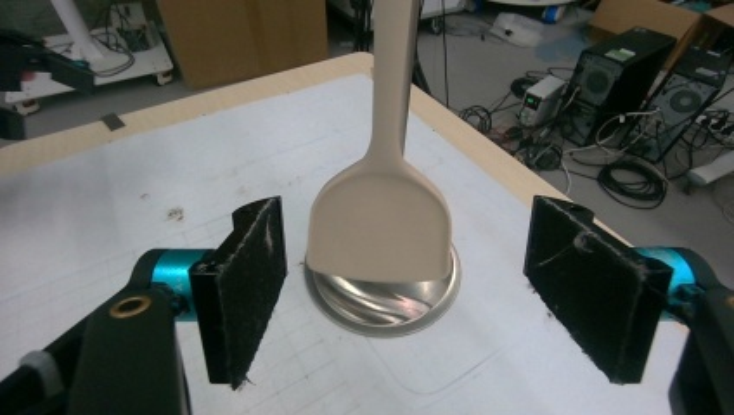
* **measured depth of the spot at (302, 35) (feet):** 6.4
* **distance camera to the spot at (506, 149) (feet):** 5.0
* **the spot at (369, 346) vs the spot at (217, 312) nearer:** spot at (217, 312)
* **more distant of the spot at (263, 68) / the spot at (530, 104):** spot at (263, 68)
* **camera range to the spot at (61, 30) (feet):** 6.6
